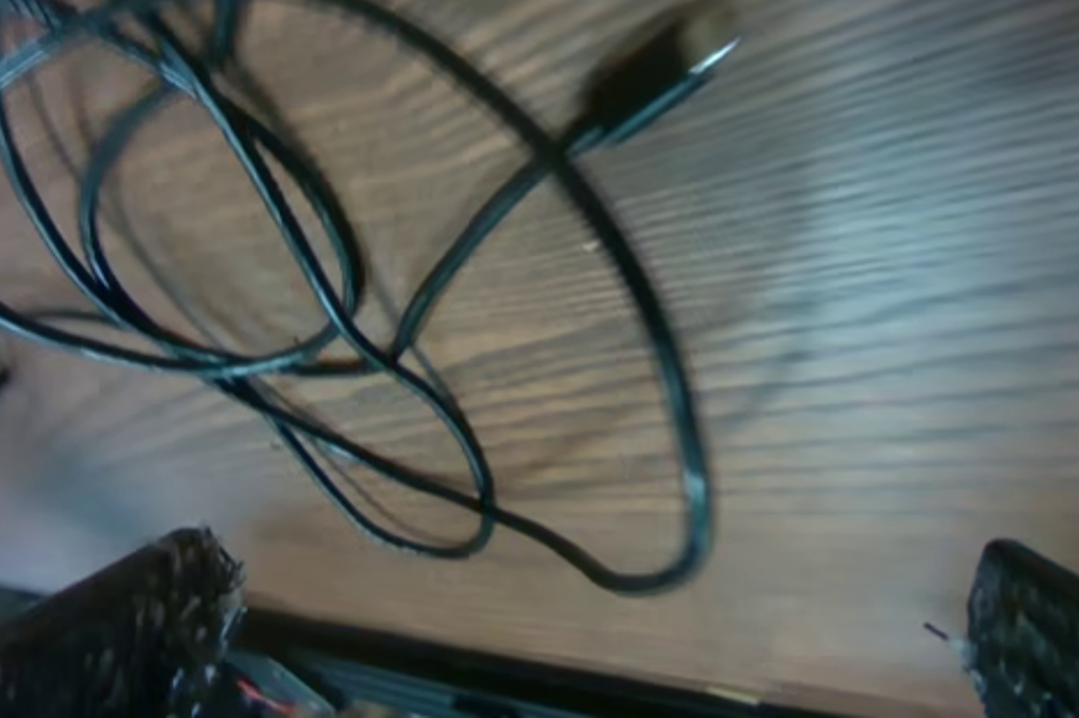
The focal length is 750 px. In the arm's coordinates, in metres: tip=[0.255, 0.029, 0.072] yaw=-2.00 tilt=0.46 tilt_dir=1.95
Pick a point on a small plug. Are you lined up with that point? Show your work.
Small plug: at (655, 72)
Spot straight below the gripper: (744, 210)
Offset right in the picture ≈ -0.020 m
Offset up in the picture ≈ 0.026 m
Picture right, in the arm's axes = (cos(yaw), sin(yaw)) = (cos(-2.00), sin(-2.00)) = (-0.416, -0.909)
Picture up, in the arm's axes = (-sin(yaw), cos(yaw)) = (0.909, -0.416)
Move = offset right × picture right + offset up × picture up = -0.020 × (-0.416, -0.909) + 0.026 × (0.909, -0.416) = (0.032, 0.007) m
Target = tip + move = (0.255, 0.029) + (0.032, 0.007) = (0.287, 0.036) m
Distance to move = √(0.032² + 0.007²) = 0.033 m
Lined up (within 0.02 m)? 0.033 ≥ 0.02, so no
